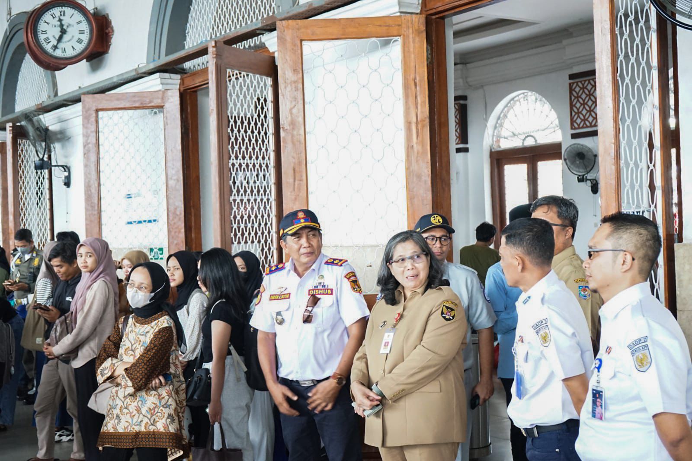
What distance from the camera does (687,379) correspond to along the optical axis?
1771 mm

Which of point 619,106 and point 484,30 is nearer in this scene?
point 619,106

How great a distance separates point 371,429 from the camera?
269 cm

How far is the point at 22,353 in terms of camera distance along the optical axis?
19.8ft

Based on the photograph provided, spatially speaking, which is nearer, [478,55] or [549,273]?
[549,273]

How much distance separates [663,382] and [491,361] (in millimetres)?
1488

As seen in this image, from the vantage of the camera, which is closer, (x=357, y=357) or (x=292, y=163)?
(x=357, y=357)

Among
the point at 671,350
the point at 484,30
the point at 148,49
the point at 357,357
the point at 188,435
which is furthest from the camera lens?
the point at 484,30

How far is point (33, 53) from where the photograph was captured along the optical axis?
7738mm

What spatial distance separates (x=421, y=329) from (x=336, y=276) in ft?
2.14

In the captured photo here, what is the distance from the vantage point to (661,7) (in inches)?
103

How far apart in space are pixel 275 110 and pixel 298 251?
236 cm

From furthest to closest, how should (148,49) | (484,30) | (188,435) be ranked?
(484,30), (148,49), (188,435)

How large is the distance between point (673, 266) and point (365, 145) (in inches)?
78.3

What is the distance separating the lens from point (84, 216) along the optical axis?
8.12 m

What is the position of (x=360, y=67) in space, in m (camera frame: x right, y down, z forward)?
(0.09, -1.02, 4.51)

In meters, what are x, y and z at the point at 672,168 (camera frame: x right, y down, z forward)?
(1.59, -0.30, 3.51)

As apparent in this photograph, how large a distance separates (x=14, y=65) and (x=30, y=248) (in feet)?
13.1

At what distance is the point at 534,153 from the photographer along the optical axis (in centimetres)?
906

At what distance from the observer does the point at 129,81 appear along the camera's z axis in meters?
6.95

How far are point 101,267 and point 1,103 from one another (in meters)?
6.88

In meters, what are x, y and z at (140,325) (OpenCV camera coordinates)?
(-0.97, 0.45, 3.42)

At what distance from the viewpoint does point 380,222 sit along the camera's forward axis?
4.49 meters
